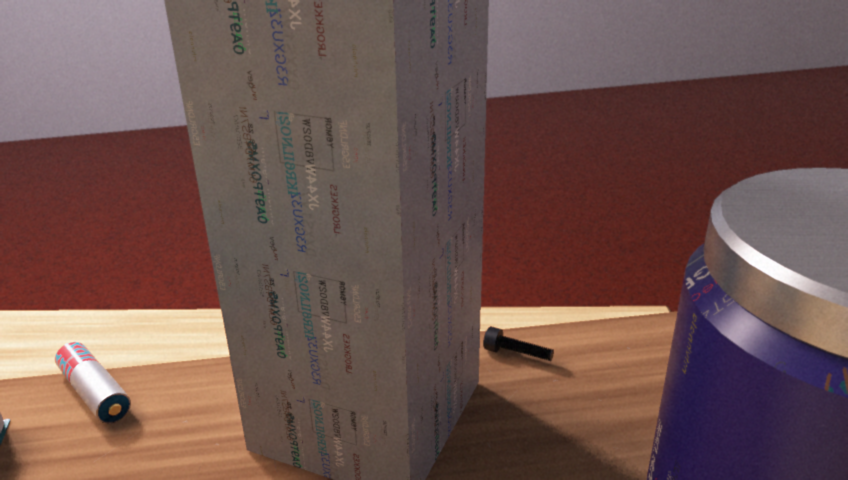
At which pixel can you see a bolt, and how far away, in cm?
(513, 344), 32.0 cm

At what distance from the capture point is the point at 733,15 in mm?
3864

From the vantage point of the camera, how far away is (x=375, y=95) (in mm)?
180

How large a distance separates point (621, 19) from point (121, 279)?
112.85 inches

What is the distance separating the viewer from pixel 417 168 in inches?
7.81

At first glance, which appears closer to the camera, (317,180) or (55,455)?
(317,180)

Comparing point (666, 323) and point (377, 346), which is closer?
point (377, 346)

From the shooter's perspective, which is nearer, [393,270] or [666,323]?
[393,270]

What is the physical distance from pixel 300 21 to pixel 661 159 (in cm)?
290.9

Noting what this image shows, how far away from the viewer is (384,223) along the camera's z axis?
19.7 centimetres

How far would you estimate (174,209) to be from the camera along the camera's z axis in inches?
99.55

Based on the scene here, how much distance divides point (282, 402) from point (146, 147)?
314.6cm

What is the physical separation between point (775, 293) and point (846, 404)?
0.083 feet

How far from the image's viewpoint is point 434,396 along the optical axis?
25.0 cm

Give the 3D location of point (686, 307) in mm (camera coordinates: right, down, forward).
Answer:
(67, 17, 177)

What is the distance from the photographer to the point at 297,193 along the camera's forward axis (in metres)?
0.204

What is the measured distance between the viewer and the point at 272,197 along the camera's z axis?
0.209 metres

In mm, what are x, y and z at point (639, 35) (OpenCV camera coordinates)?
(1178, -1118, 3777)
